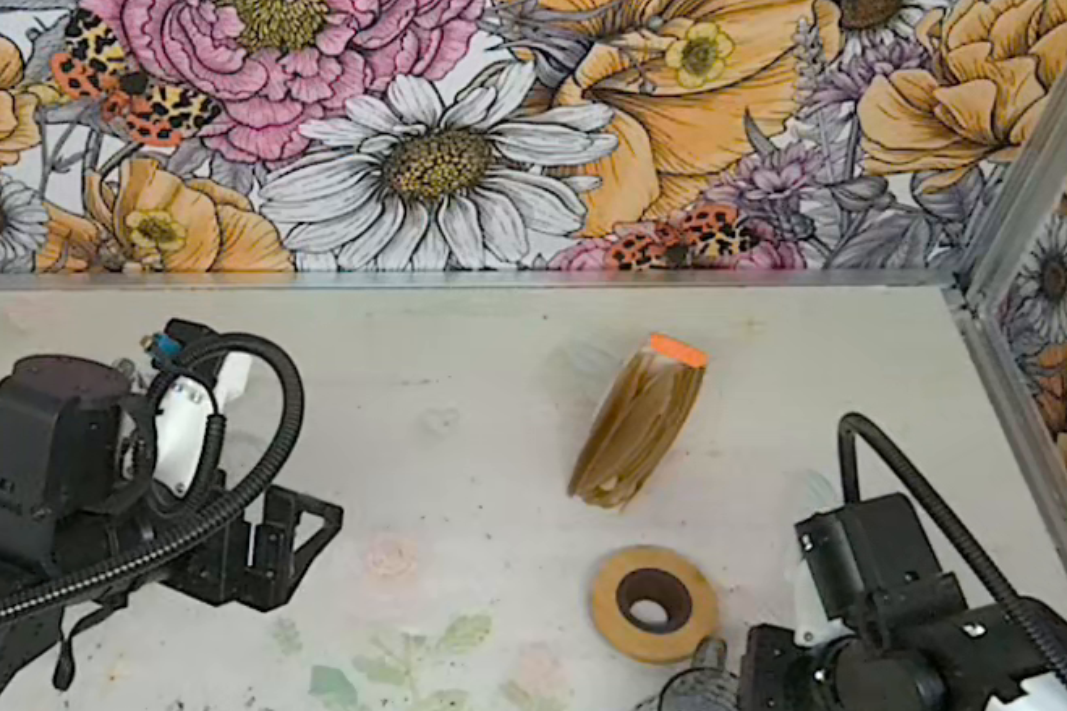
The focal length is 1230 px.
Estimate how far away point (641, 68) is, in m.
1.103
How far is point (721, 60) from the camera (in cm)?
109.7
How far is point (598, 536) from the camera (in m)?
1.072
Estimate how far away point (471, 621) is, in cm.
99.7
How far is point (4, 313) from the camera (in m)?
1.234
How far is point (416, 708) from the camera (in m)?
0.949
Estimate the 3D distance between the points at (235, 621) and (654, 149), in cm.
59.3
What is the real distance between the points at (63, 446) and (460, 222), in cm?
74.1
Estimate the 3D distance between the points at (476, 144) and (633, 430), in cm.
31.8
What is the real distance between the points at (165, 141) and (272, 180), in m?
0.110
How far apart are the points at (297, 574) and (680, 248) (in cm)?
73.7
